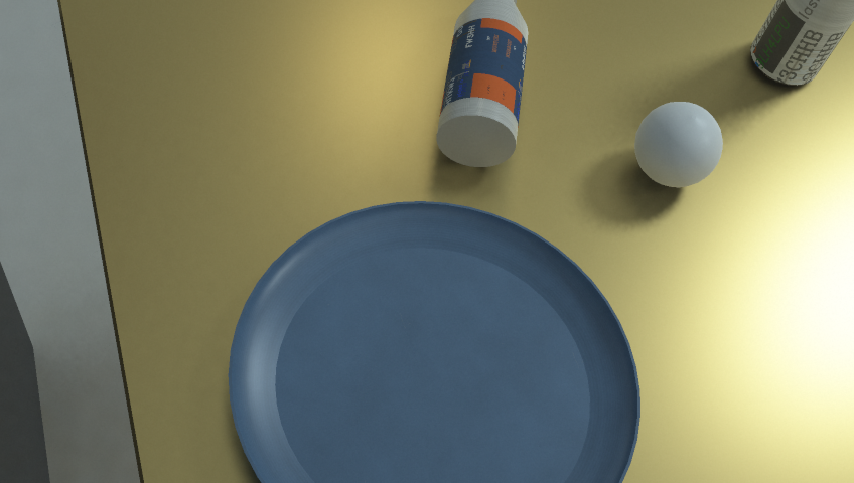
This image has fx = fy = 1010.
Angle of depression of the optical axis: 56°
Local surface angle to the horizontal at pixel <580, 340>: 19°
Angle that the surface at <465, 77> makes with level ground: 34°
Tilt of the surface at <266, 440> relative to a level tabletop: 25°
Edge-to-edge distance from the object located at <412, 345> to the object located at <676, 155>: 3.6 inches
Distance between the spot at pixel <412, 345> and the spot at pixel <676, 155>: 8.3 inches
